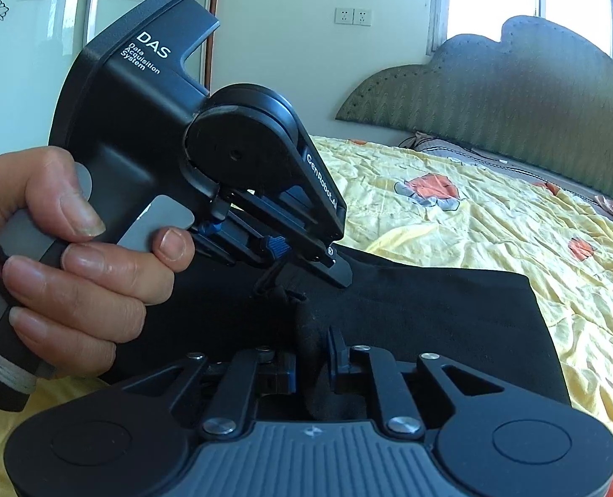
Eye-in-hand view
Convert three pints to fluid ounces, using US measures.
Three US pints equal 48 US fluid ounces.
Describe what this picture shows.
A hand holds a black device labelled DAS that grips a piece of black fabric on a bed with yellow patterned bedding, while the dark jaws of another gripper reach in from the bottom edge.
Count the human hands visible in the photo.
One hand
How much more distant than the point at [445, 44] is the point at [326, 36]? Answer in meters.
0.176 metres
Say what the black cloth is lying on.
The yellow patterned bedding
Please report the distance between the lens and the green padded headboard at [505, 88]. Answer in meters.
1.092 metres
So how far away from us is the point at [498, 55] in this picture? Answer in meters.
1.034 metres
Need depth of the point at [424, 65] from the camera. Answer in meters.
1.180 metres
